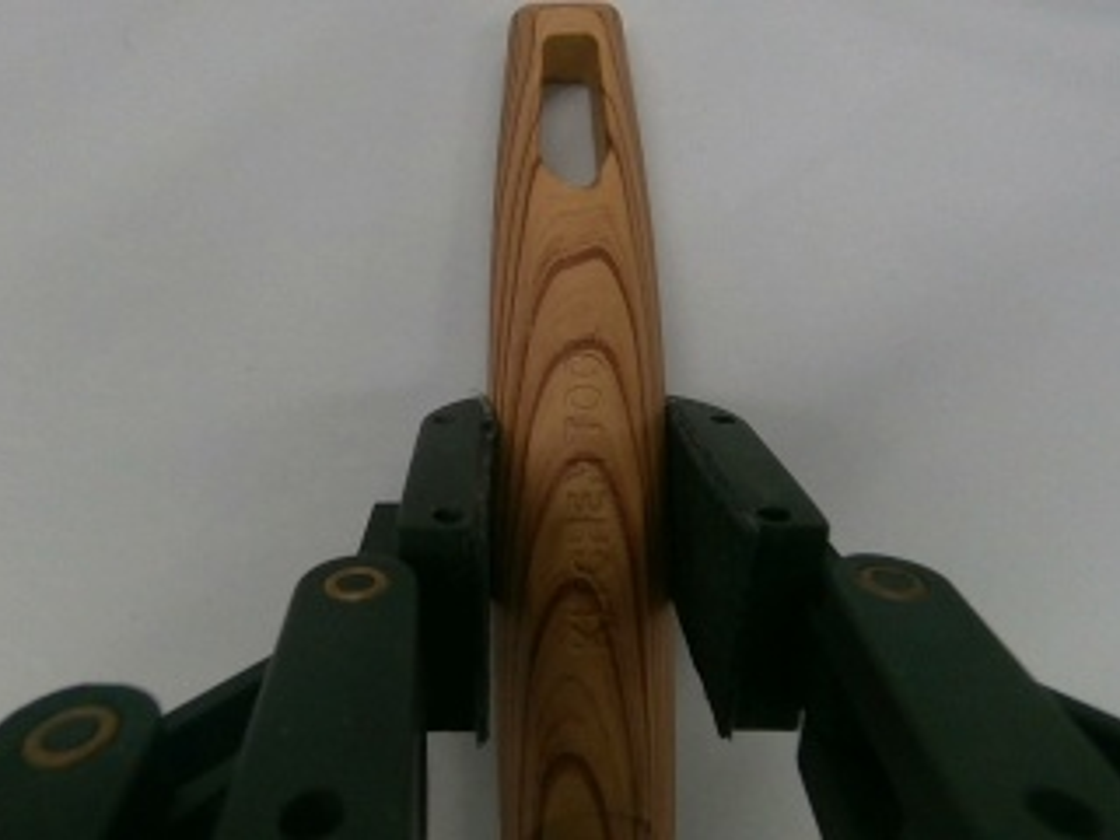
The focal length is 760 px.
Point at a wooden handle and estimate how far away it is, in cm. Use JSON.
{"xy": [575, 334], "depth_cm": 8.8}
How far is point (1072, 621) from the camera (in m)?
0.11
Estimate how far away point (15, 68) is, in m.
0.12
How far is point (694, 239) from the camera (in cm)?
11.1
